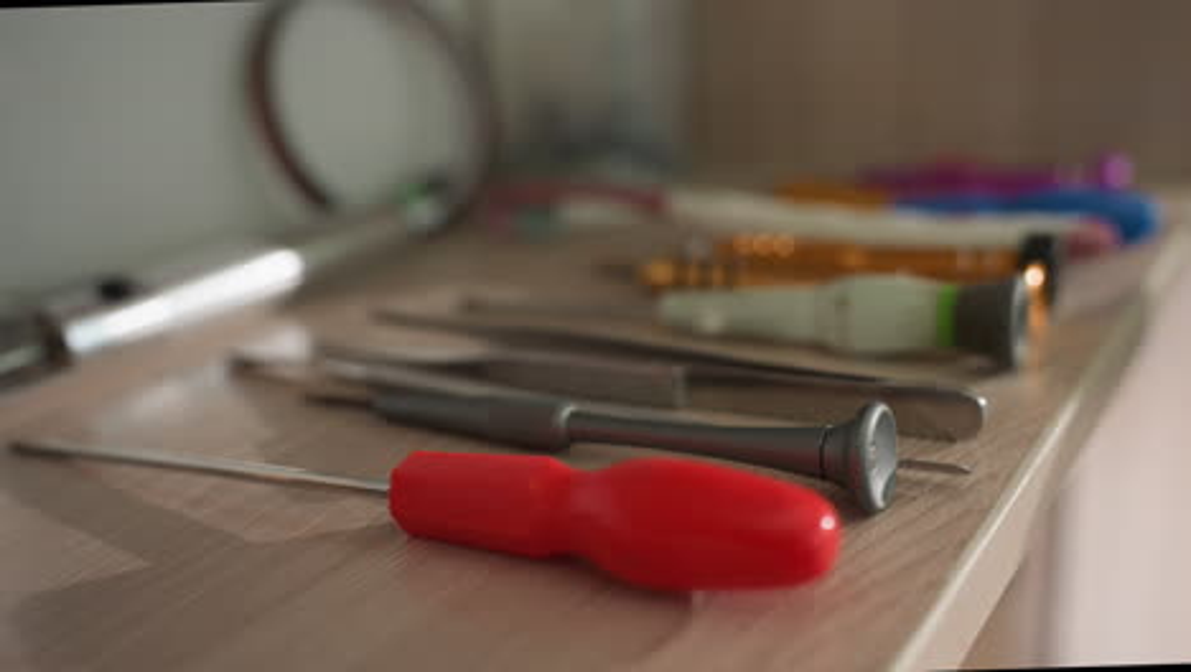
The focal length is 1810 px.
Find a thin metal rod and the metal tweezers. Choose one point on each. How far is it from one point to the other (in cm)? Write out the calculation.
Thin metal rod: at (197, 464), depth: about 33.3 cm
Metal tweezers: at (680, 375), depth: about 34.9 cm
Offset in the image plane: about 9.1 cm
Depth offset = 34.9 - 33.3 = 1.6 cm
Distance = sqrt(offset in the image plane^2 + depth offset^2) = sqrt(9.1^2 + 1.6^2) = 9.2 cm
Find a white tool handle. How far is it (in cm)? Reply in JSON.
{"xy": [856, 220], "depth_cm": 46.7}
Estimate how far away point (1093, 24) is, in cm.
59.8
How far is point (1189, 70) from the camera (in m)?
0.588
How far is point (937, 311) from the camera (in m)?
0.362
